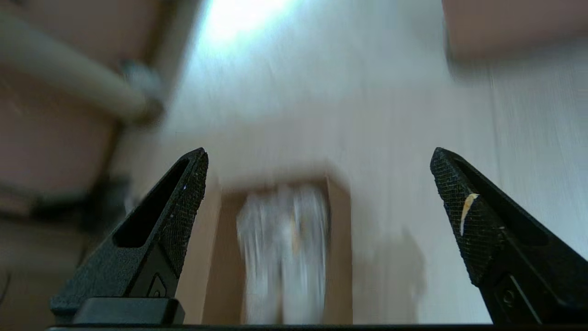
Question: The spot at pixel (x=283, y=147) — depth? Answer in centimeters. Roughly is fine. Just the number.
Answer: 89

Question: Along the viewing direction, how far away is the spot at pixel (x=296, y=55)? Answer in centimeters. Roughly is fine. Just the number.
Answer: 101

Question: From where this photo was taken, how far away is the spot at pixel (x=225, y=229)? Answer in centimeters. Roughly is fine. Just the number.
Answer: 76

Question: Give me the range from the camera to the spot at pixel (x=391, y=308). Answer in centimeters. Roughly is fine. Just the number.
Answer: 58

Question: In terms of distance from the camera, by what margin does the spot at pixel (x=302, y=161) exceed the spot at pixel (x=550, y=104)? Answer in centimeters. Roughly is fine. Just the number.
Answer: 27

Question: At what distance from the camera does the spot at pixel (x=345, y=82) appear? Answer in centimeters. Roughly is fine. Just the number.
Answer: 85

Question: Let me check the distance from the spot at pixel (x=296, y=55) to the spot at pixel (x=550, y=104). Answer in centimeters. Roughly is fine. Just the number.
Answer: 71

